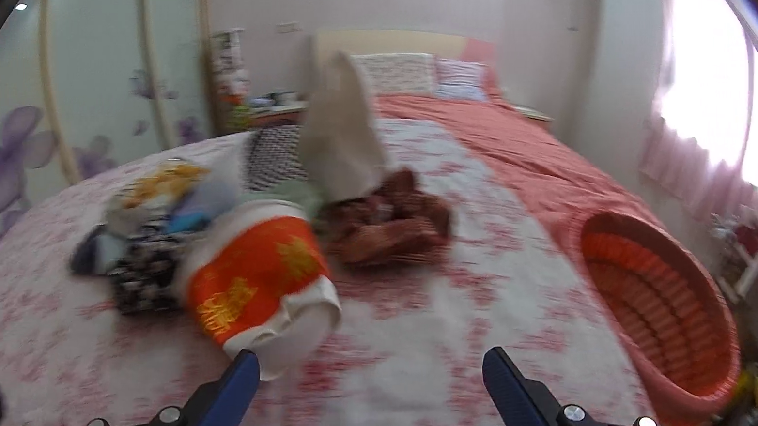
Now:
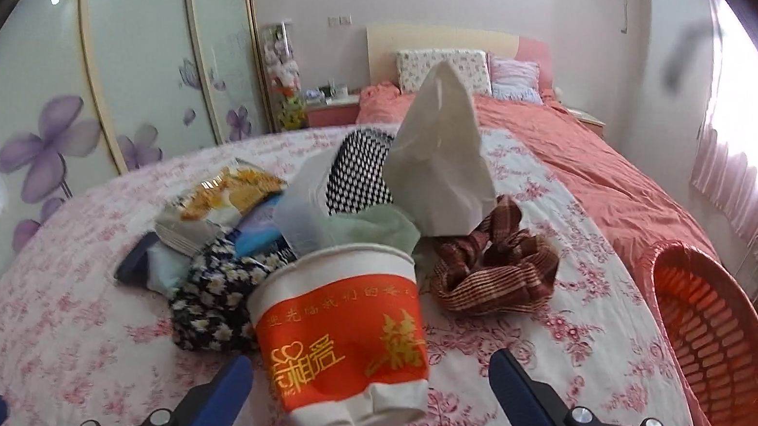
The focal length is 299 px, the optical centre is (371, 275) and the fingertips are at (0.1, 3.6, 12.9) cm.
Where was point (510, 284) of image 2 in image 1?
[400, 234]
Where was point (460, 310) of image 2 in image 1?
[356, 261]
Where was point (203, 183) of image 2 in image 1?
[142, 177]
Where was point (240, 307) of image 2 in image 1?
[170, 273]
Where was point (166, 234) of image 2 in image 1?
[110, 223]
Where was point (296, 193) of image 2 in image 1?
[220, 178]
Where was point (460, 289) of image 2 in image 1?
[353, 240]
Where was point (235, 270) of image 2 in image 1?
[163, 241]
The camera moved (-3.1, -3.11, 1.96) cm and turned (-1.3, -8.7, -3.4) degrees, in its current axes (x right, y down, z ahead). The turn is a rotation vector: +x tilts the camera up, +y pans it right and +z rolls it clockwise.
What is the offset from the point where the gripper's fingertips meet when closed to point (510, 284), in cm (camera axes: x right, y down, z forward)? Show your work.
Match in image 1: (400, 234)
Lens distortion: too large to triangulate
Estimated depth ~ 15.0 cm
Right of the camera ~ 7.5 cm
Down from the camera ~ 0.5 cm
From the fingertips = (right, down, depth) - fingertips = (7.5, 0.5, 15.0) - (0.1, 3.6, 12.9) = (7.4, -3.1, 2.1) cm
Between the fingers? no
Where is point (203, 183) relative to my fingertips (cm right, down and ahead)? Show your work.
Match in image 1: (142, 177)
Lens distortion: too large to triangulate
Estimated depth ~ 23.0 cm
Right of the camera ~ -15.3 cm
Down from the camera ~ -8.3 cm
From the fingertips = (right, down, depth) - fingertips = (-15.3, -8.3, 23.0) - (0.1, 3.6, 12.9) = (-15.4, -11.9, 10.1) cm
Between the fingers? no
